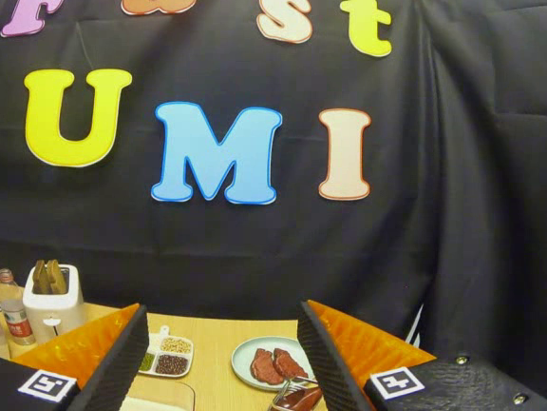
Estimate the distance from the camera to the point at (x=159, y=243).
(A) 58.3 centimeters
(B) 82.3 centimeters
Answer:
B
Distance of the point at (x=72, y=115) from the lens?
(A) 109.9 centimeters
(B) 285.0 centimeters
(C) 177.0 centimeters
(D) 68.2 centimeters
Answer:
D
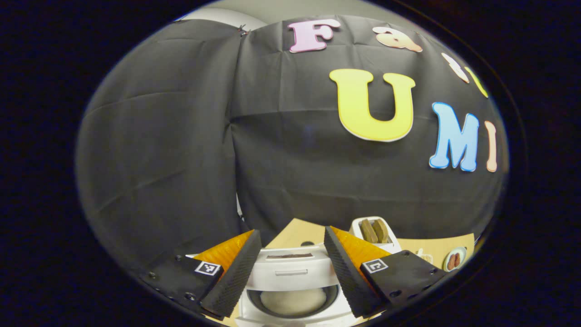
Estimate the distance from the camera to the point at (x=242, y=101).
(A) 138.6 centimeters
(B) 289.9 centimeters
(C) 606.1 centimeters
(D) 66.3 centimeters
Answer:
D
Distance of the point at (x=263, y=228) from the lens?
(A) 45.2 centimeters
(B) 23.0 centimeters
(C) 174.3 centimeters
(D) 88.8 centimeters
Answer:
D
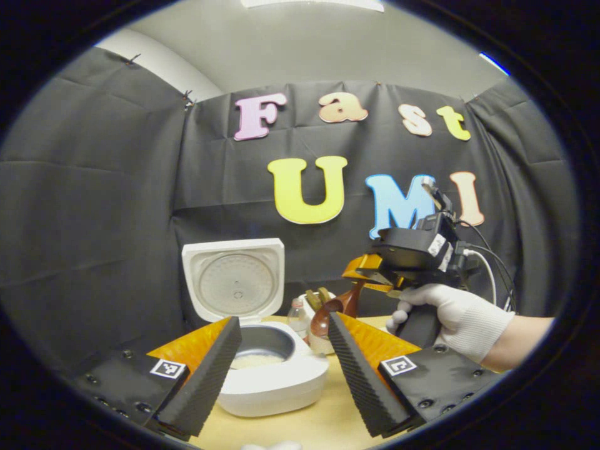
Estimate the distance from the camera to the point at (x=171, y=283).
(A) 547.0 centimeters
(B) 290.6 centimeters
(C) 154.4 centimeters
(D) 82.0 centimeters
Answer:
D
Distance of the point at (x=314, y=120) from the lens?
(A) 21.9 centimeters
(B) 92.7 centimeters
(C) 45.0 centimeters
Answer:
B
